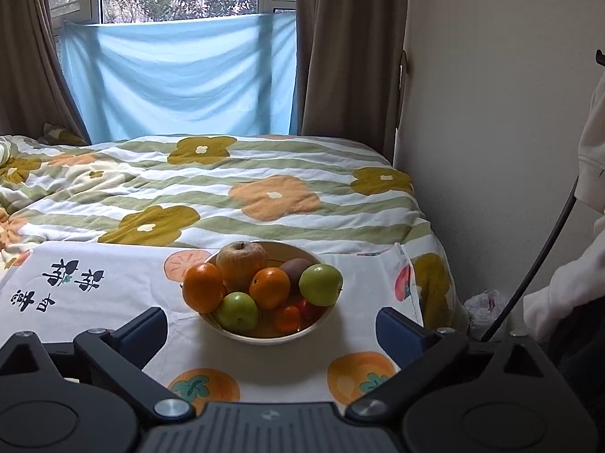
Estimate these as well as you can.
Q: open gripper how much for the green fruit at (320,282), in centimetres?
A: approx. 5.2 centimetres
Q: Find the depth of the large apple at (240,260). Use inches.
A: approx. 17.7 inches
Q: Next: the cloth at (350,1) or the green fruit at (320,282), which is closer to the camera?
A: the green fruit
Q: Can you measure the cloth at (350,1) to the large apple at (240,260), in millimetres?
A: approx. 1334 millimetres
